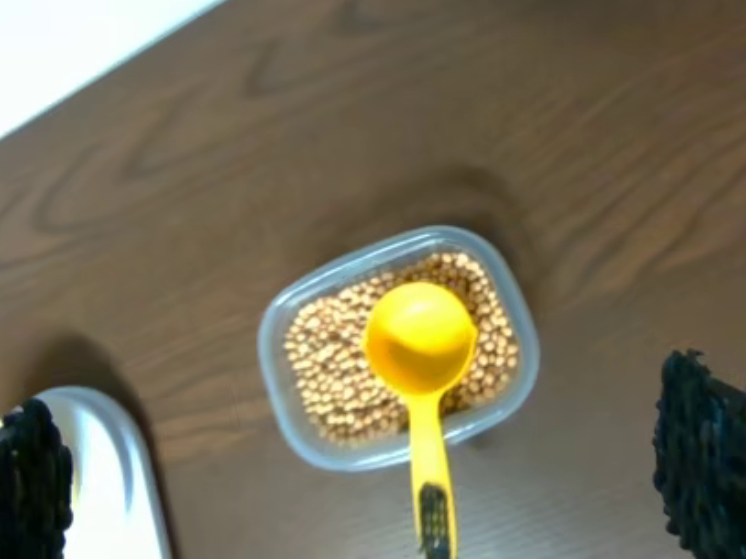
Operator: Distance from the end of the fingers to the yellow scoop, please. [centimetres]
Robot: I'd put it at 26.1 cm.
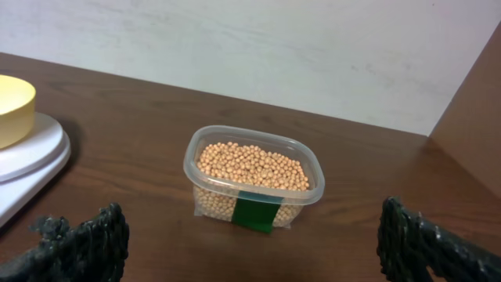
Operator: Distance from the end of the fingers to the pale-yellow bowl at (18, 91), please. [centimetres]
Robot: I'd put it at 35.5 cm.
